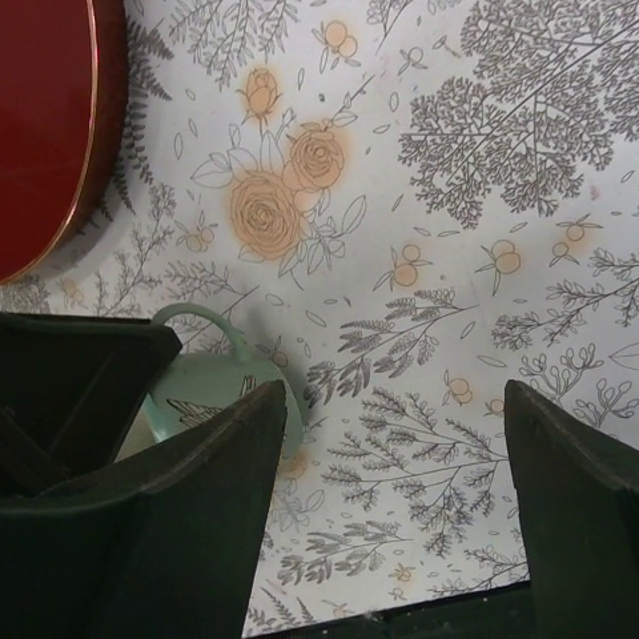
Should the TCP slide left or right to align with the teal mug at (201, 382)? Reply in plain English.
The teal mug at (201, 382) is positioned to the gripper's left.
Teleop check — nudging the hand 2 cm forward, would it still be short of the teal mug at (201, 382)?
yes
